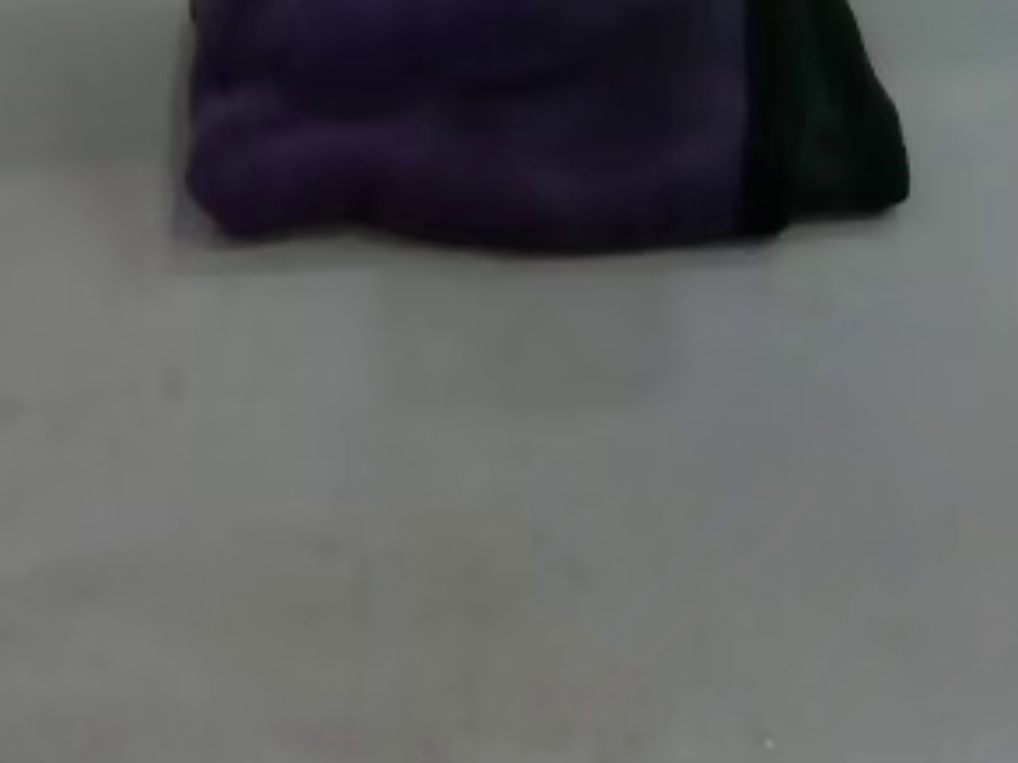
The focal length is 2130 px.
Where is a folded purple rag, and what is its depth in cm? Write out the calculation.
Pixel: (536, 82)
Edge pixels: (185, 81), (871, 73)
Span in pixels = √((871 - 185)² + (81 - 73)²) = 686 px
Physical span ≈ 12.9 cm
Depth = focal length × physical span / span in pixels = 2130 × 12.9 / 686 = 40.1 cm
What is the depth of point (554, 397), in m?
0.371
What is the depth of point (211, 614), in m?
0.344
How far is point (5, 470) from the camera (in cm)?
37.2
